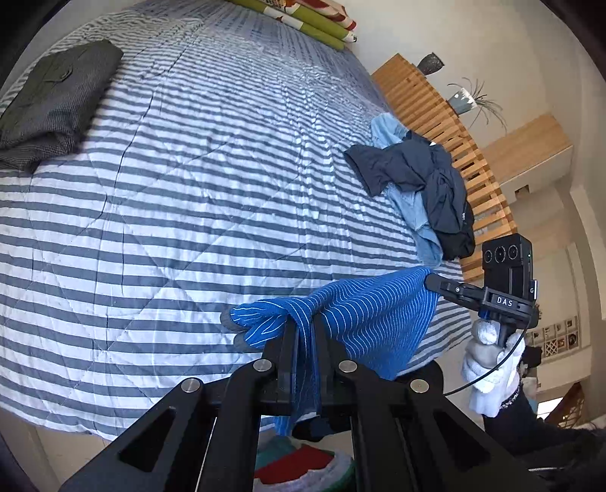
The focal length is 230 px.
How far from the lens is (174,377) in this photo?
201 mm

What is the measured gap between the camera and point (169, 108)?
28.6cm

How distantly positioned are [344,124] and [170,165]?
493mm

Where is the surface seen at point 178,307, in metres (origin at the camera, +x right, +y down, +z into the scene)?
(-0.141, 0.056, 0.232)

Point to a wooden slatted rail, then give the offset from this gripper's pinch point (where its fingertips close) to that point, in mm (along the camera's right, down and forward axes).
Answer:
(454,125), offset (680, -634, 637)

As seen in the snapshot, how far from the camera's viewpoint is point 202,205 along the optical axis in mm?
284

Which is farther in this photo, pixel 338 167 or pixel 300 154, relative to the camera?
pixel 338 167

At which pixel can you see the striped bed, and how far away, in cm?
[189,189], 27.9 cm

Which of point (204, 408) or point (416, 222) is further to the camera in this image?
point (416, 222)

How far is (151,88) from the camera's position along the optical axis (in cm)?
26.9

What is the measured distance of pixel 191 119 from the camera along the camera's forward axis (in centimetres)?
30.7

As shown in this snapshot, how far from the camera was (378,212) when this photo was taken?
20.29 inches

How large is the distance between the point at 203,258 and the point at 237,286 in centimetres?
5.5

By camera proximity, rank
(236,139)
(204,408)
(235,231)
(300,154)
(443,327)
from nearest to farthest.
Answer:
(204,408) < (235,231) < (236,139) < (300,154) < (443,327)

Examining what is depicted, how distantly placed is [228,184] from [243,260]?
11.6cm

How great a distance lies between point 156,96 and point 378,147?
0.573 meters

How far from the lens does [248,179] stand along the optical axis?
33.9 cm

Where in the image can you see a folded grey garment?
[52,101]

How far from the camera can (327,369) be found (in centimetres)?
8.3

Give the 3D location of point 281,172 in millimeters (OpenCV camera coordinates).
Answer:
(-40, -147, 383)
